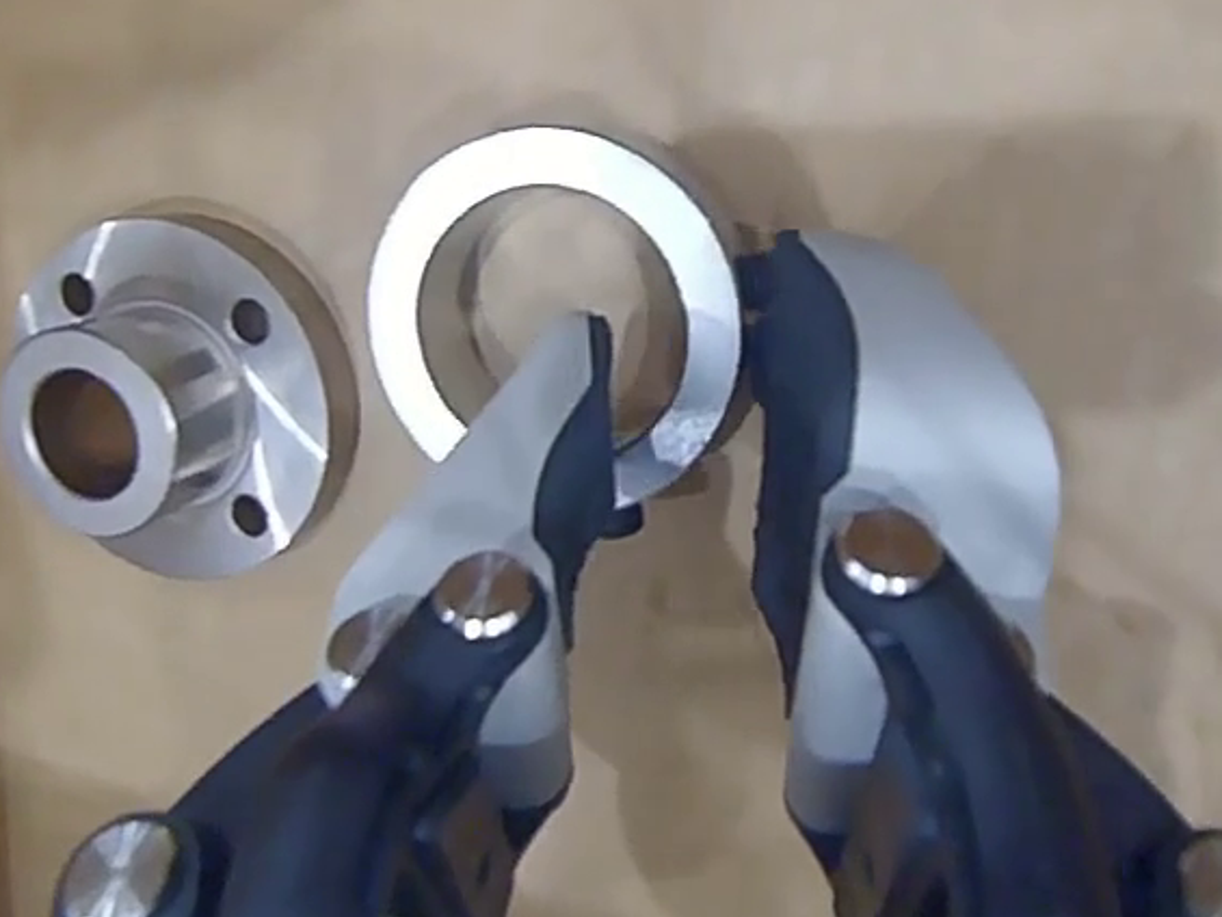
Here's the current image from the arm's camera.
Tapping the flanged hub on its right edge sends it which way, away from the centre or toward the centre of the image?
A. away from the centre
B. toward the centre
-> A.
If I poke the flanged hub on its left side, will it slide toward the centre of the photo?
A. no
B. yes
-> B.
